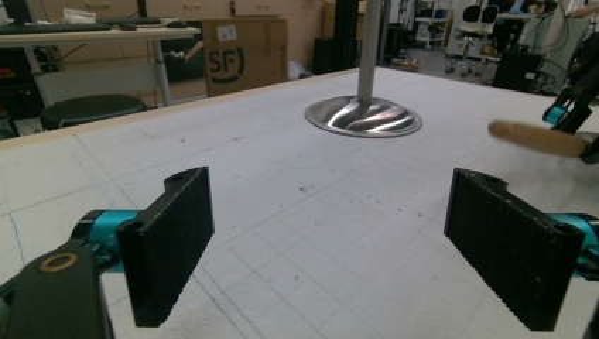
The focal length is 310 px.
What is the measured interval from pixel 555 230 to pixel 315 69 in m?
3.382

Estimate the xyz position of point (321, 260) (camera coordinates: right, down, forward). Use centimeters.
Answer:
(1.3, 5.4, 18.2)

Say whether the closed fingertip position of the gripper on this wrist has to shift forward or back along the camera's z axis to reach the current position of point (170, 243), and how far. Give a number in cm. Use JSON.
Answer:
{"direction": "back", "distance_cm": 3.9}

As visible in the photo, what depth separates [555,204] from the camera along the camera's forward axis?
236 millimetres

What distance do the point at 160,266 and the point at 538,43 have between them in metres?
3.607

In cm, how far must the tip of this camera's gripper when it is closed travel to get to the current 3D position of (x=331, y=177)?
15.2

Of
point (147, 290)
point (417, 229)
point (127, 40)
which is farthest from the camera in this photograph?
point (127, 40)

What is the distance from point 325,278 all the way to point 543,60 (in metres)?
3.312

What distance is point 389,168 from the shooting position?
28.0cm

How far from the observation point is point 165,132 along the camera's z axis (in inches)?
13.58

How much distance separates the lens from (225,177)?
0.262 metres

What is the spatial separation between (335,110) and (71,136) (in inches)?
11.97

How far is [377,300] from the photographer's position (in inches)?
6.21

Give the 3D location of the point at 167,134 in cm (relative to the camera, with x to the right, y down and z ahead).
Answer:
(-14.7, -3.8, 34.0)

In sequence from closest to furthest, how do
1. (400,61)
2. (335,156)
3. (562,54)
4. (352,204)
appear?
(352,204), (335,156), (562,54), (400,61)

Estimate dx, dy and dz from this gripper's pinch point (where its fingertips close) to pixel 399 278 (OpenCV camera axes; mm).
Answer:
(46, 54, 56)

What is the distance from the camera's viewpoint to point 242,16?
8.777ft

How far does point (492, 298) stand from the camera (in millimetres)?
159

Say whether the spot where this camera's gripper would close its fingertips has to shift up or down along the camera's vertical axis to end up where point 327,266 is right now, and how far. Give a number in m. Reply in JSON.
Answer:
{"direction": "down", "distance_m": 0.049}

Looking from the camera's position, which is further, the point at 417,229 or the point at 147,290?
the point at 417,229

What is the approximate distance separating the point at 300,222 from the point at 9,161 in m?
0.280

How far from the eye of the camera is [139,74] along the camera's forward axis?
5.850 ft

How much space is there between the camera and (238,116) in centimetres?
39.5

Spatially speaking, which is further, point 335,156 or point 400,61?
point 400,61

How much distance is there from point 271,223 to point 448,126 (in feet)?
0.915

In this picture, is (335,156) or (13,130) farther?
(13,130)

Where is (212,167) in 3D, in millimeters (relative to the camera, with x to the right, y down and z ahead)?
(-78, -2, 276)
